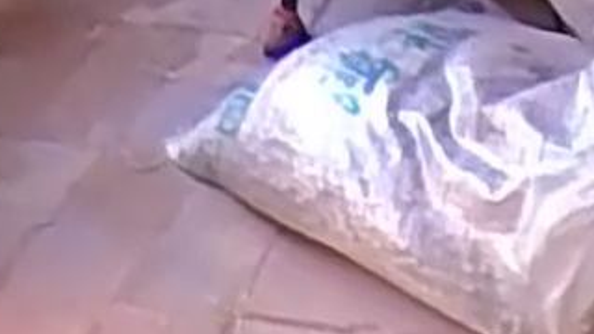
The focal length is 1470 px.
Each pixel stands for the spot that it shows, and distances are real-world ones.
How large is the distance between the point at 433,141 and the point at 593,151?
16.1 cm

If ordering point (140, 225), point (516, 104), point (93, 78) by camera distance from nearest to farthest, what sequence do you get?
point (516, 104) < point (140, 225) < point (93, 78)

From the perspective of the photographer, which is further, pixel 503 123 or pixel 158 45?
pixel 158 45

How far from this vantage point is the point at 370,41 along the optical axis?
133.0 centimetres

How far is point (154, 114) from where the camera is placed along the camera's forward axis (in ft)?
4.991

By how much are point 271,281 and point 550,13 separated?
0.370 m

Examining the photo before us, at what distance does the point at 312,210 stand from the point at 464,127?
0.153 meters

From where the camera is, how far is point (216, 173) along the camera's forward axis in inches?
54.56

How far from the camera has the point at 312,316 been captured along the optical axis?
1272mm

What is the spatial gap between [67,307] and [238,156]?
0.202m

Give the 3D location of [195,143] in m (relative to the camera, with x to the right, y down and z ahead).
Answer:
(-0.094, -0.022, 1.389)

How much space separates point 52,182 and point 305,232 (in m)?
0.309

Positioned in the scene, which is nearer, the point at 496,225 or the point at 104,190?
the point at 496,225

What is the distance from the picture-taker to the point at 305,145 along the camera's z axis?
1.300 m

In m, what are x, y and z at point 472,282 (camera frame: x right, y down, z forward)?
(0.147, 0.097, 1.224)

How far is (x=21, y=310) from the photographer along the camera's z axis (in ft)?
4.405

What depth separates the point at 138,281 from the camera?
1.343 m

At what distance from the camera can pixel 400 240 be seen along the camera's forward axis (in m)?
1.232

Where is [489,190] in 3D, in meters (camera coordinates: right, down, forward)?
(0.158, 0.019, 1.202)

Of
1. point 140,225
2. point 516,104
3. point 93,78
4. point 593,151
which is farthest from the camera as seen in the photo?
point 93,78

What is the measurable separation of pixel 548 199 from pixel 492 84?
187mm

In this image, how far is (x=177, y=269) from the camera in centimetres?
136.9

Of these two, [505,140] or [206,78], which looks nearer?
[505,140]
